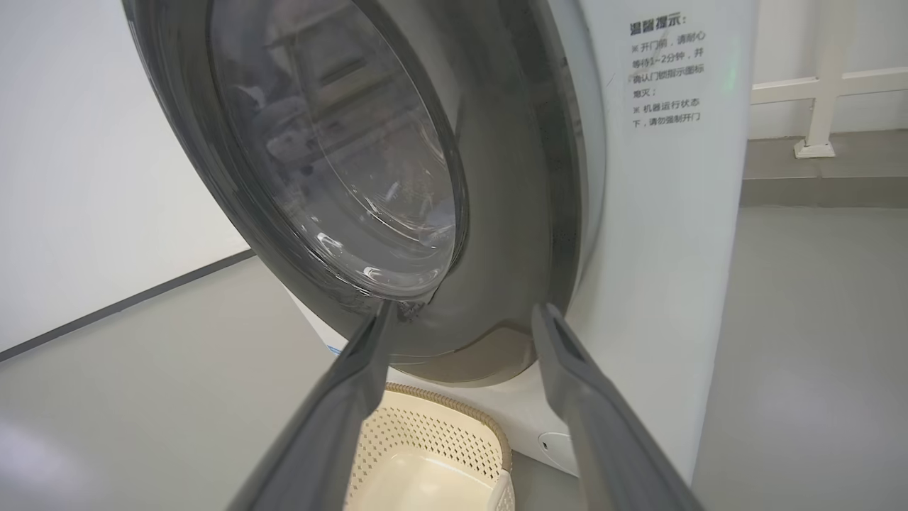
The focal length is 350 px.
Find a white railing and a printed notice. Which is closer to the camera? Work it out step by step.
White railing: pixel (833, 84), depth ≈ 63.4 cm
Printed notice: pixel (667, 62), depth ≈ 13.7 cm
Comparison: 13.7 < 63.4
Answer: printed notice
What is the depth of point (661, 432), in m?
0.260
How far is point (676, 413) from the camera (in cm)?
24.2
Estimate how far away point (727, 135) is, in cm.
14.2
